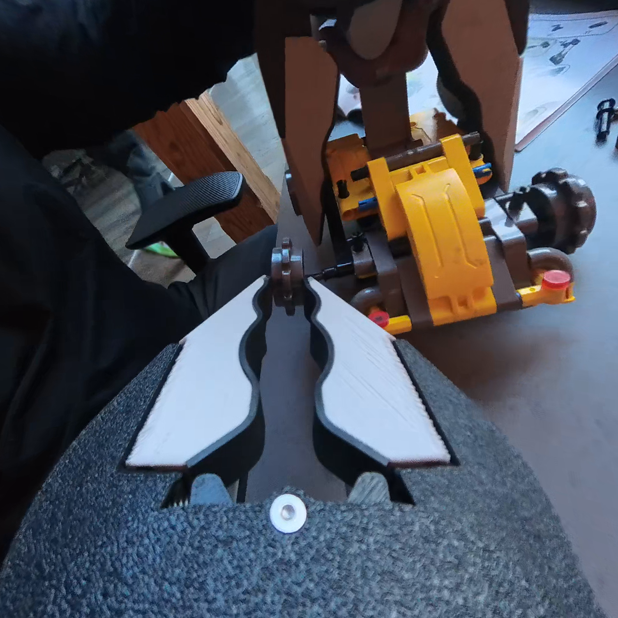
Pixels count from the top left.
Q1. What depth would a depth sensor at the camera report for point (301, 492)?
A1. approximately 5.9 inches

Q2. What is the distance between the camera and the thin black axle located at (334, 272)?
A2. approximately 6.6 inches

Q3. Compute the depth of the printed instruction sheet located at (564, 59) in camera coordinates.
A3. approximately 8.9 inches

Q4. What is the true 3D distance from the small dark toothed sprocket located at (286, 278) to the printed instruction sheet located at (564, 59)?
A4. approximately 10.0 inches

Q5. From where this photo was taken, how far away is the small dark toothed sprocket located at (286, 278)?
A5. approximately 5.7 inches

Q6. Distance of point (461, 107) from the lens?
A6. approximately 7.0 inches

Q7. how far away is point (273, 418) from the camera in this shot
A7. approximately 7.3 inches

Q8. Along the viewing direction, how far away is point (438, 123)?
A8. approximately 7.0 inches

